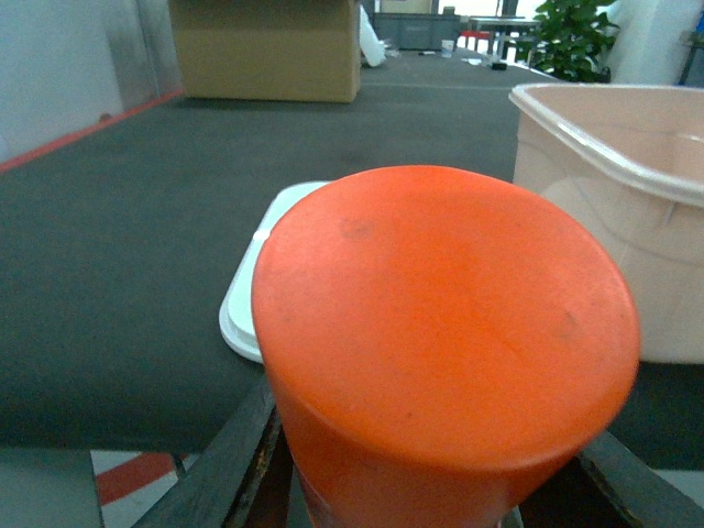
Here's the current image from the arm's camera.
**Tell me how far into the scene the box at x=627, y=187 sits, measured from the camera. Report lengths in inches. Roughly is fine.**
10 inches

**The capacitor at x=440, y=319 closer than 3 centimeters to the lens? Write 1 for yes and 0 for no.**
0

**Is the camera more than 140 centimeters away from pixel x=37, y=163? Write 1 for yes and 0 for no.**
0

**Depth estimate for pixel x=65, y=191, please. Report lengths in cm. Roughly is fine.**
60 centimeters

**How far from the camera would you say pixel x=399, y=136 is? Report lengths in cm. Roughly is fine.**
87 centimeters

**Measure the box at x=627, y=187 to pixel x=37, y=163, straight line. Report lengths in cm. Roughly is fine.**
82 centimeters

